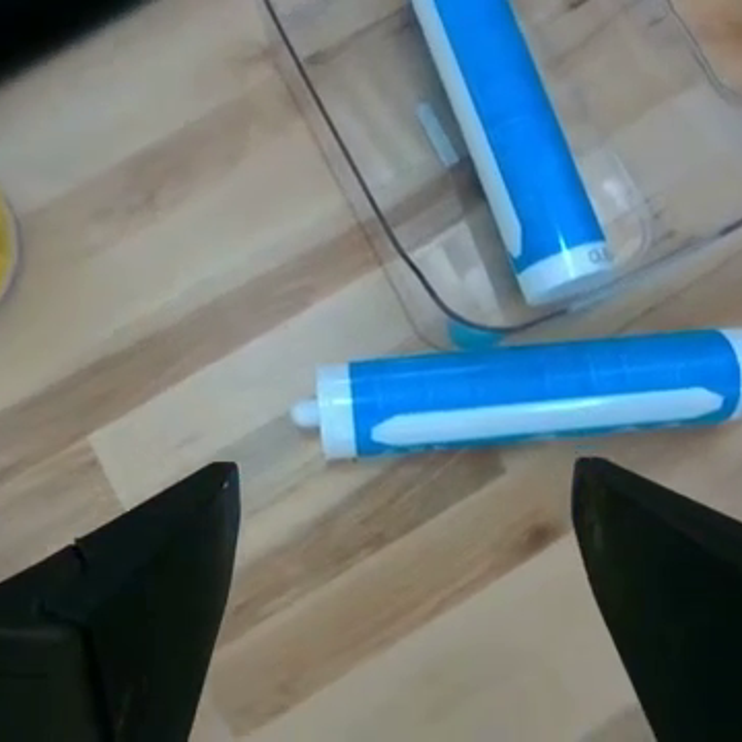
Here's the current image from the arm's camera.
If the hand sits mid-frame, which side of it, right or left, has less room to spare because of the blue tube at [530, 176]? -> Right
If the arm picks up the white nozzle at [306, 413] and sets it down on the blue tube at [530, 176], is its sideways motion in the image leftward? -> No
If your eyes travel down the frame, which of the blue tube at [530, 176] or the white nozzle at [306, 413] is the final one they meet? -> The white nozzle
